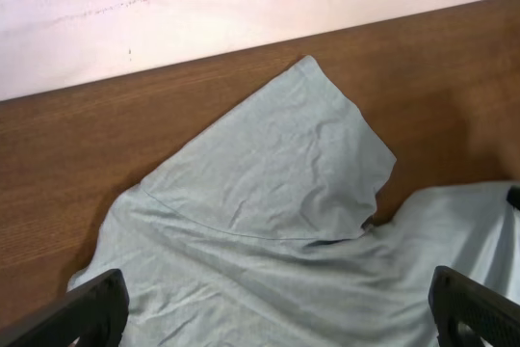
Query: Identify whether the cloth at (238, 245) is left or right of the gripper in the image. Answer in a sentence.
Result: To grasp the cloth, the jaws have to slide left.
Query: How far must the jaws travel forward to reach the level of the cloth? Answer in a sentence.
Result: Along where the gripper points, the separation between its tips and the cloth is 17.3 cm.
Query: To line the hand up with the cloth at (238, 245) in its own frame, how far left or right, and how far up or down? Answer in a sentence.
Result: The alignment correction needed for the cloth at (238, 245) in the gripper's frame is 4.2 cm to the left and 12.5 cm down.
